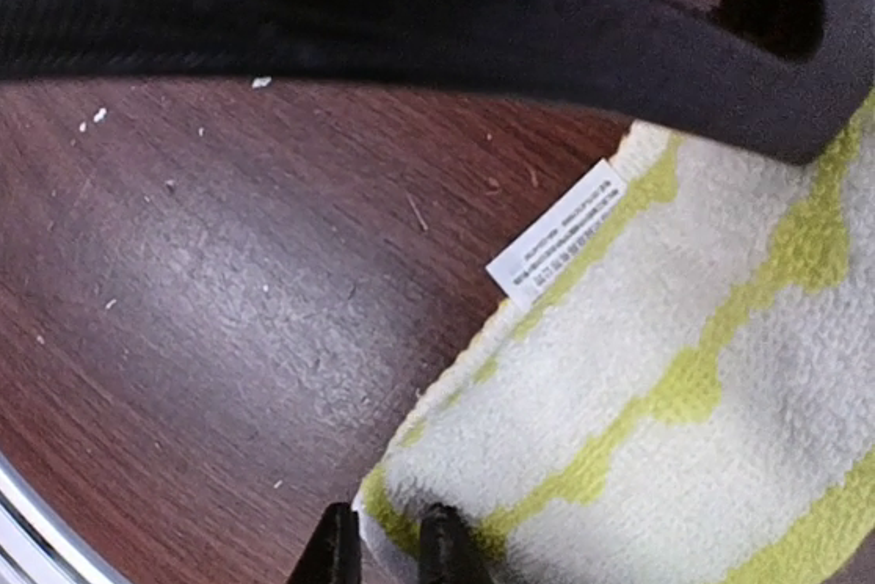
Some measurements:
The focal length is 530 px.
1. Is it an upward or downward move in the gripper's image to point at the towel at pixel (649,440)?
up
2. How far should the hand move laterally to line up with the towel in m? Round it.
right: 0.04 m
